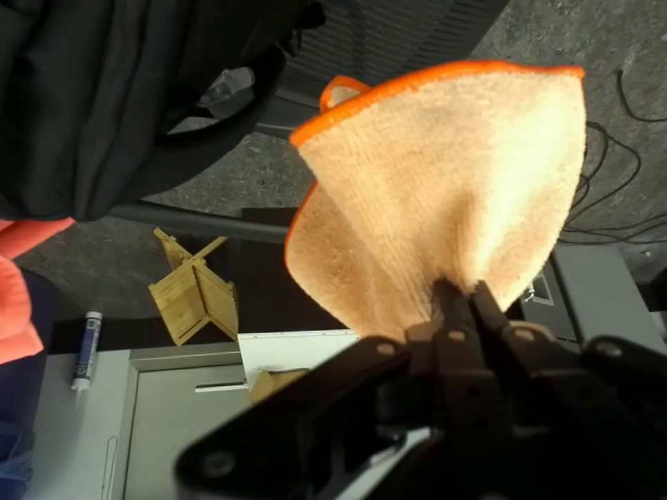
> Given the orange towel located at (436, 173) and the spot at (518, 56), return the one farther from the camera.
The spot at (518, 56).
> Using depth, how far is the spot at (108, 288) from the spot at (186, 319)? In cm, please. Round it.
Approx. 33 cm.
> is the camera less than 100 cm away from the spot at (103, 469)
No.
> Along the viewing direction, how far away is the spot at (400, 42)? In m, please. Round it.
Approx. 0.68 m.
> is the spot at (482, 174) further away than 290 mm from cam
No.
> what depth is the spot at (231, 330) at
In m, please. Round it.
Approx. 2.00 m.
